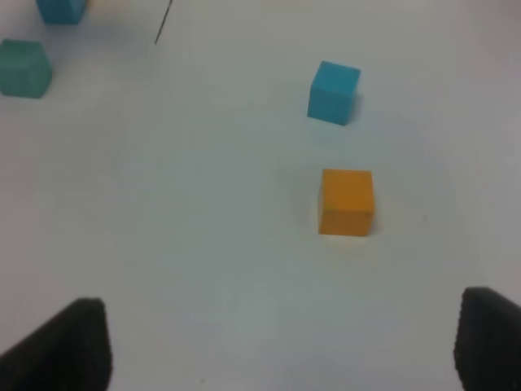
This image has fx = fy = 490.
### distance from camera to the teal cube near [24, 69]? Round it.
Roughly 48 centimeters.

### Edge to edge, how wide is the loose blue cube near [334, 92]? Round it.
Roughly 4 centimeters.

### How distant is the loose blue cube near [334, 92] from the teal cube near [24, 69]? Round it.
Roughly 30 centimeters.

